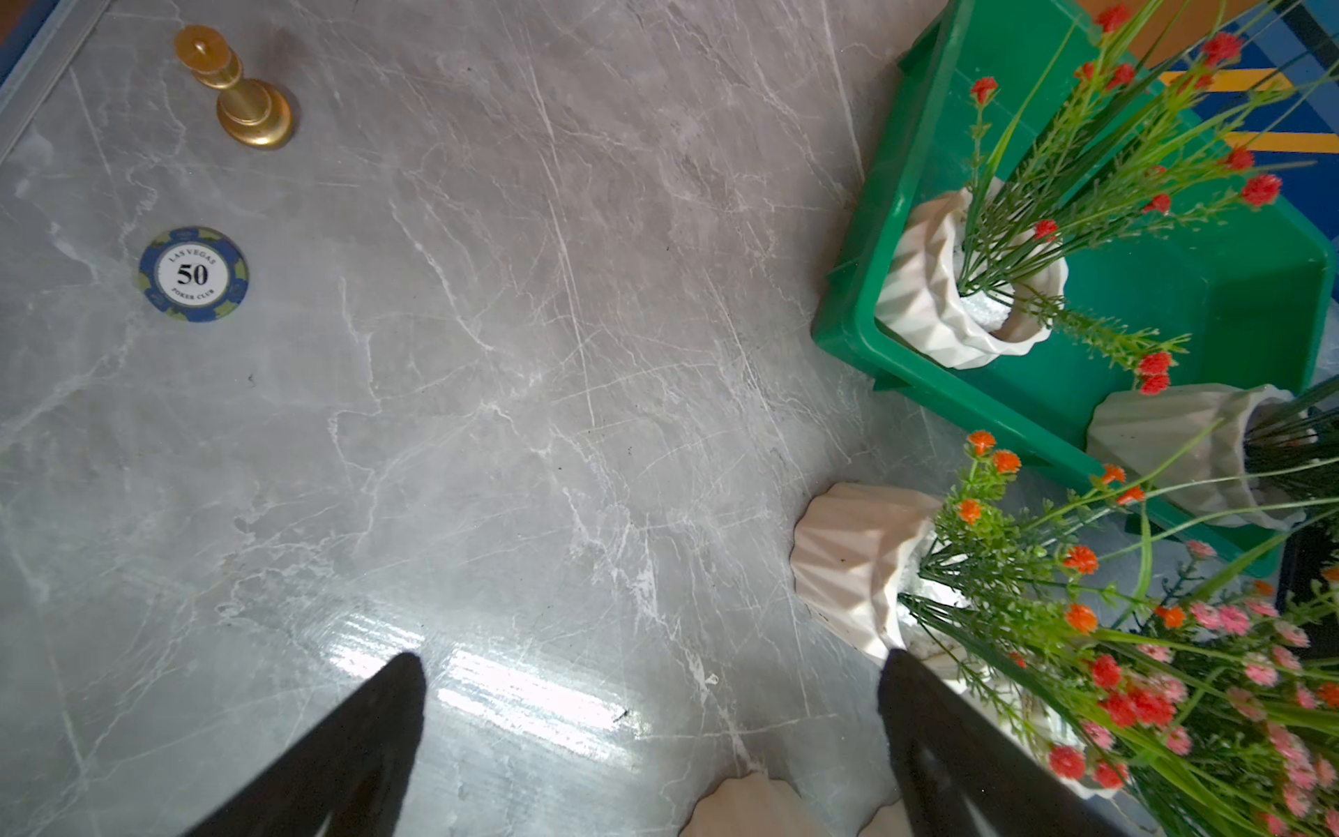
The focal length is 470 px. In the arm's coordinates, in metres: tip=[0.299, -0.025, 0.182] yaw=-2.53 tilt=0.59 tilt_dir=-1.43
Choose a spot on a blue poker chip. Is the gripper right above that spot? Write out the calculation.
Blue poker chip: pixel (192, 266)
Spot straight below the gripper: (567, 528)
Gap right in the picture: about -0.169 m
Gap up in the picture: about 0.120 m
Picture right, in the arm's axes = (cos(yaw), sin(yaw)) = (cos(-2.53), sin(-2.53)) = (-0.819, -0.574)
Picture up, in the arm's axes = (-sin(yaw), cos(yaw)) = (0.574, -0.819)
Move = gap right * picture right + gap up * picture up = -0.169 * (-0.819, -0.574) + 0.120 * (0.574, -0.819) = (0.207, -0.001) m
Goal = tip + move = (0.299, -0.025) + (0.207, -0.001) = (0.506, -0.026) m
Distance to move = sqrt(0.207^2 + (-0.001)^2) = 0.207 m
Lined up (within 0.02 m)? 0.207 >= 0.02, so no
